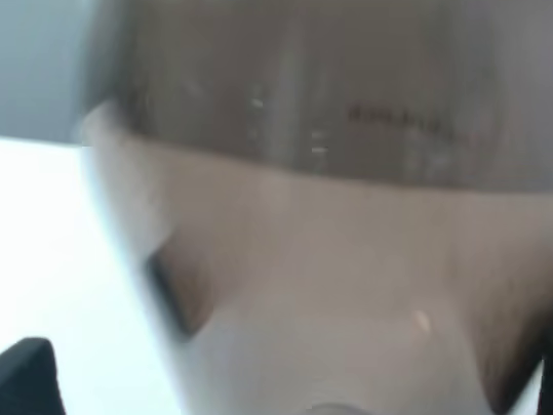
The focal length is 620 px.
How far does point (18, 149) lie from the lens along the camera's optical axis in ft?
1.08

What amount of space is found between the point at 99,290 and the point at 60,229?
42mm

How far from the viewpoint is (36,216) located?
0.30 m

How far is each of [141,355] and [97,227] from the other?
71 millimetres

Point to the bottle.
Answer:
[341, 206]

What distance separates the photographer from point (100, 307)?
265mm

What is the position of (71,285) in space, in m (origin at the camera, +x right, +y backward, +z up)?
(-0.088, -0.273, -0.034)

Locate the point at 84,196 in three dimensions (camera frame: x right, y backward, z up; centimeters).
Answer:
(-9.3, -30.7, 0.6)

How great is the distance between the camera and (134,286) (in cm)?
27.2

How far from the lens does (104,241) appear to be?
0.943 feet

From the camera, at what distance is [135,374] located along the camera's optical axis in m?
0.24

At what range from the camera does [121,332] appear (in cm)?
25.7

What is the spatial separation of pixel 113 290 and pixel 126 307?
0.01 meters

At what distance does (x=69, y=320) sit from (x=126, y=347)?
2.9 centimetres

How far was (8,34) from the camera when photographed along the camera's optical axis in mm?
434
